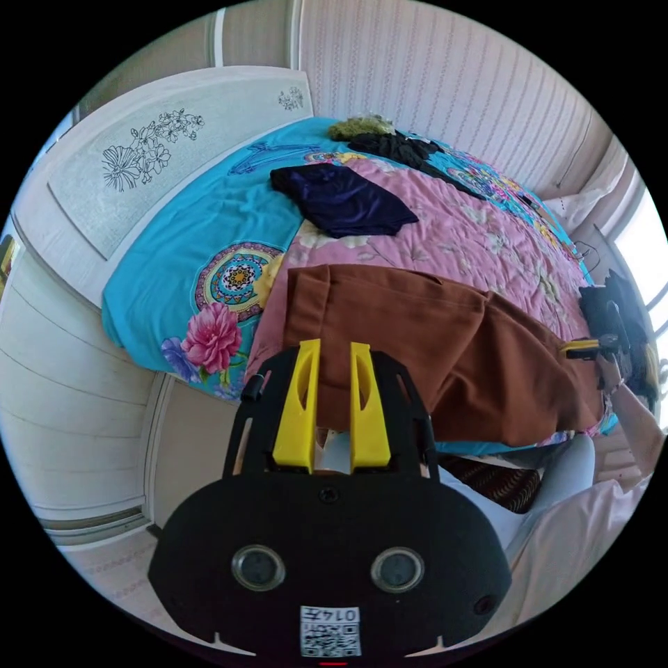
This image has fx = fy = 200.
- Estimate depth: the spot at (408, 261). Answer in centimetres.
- In camera coordinates, the spot at (408, 261) has a depth of 36.4 centimetres.
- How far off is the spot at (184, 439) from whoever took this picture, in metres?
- Along the camera's viewing axis, the spot at (184, 439) is 0.734 metres out.
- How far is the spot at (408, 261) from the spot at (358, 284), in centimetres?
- The spot at (408, 261) and the spot at (358, 284) are 18.5 centimetres apart.
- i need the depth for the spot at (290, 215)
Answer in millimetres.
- The depth of the spot at (290, 215) is 415 millimetres.
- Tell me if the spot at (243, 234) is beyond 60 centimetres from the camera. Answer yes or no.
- No.
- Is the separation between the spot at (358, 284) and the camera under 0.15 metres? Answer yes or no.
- No.
